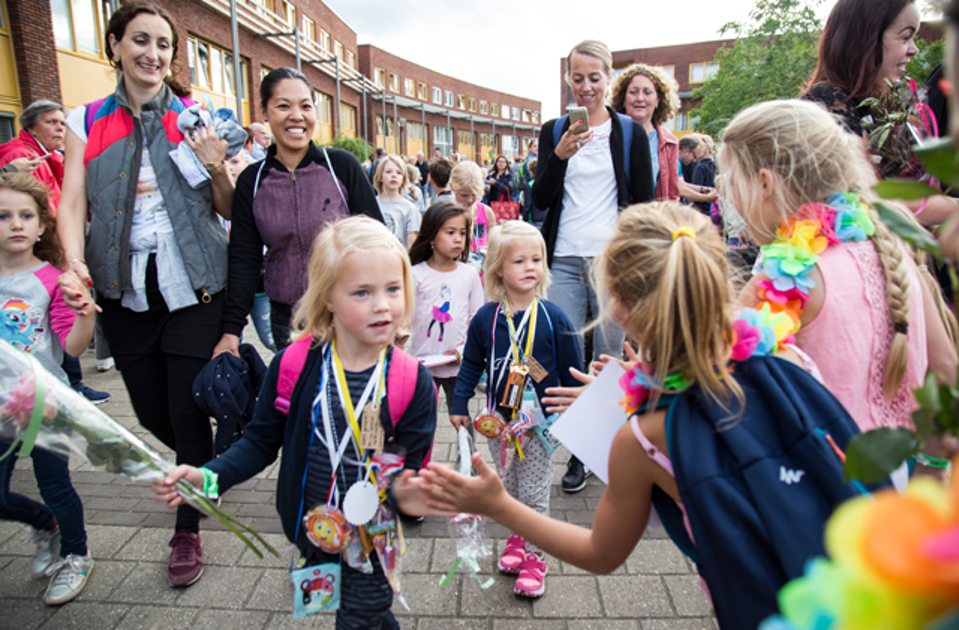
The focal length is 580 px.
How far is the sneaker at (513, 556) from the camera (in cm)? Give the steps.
Opposite edges: (520, 536), (506, 574)
Physical size parallel to the image plane ~ 18.9 cm
Size in pixels = sqrt((520 - 506)**2 + (574 - 536)**2) = 40 px
Depth = focal length * physical size / size in pixels = 580 * 18.9 / 40 = 274.1 cm
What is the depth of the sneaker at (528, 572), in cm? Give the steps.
Opposite edges: (530, 552), (530, 597)
Physical size parallel to the image plane ~ 19.9 cm
Size in pixels = 597 - 552 = 45 px
Depth = focal length * physical size / size in pixels = 580 * 19.9 / 45 = 256.5 cm
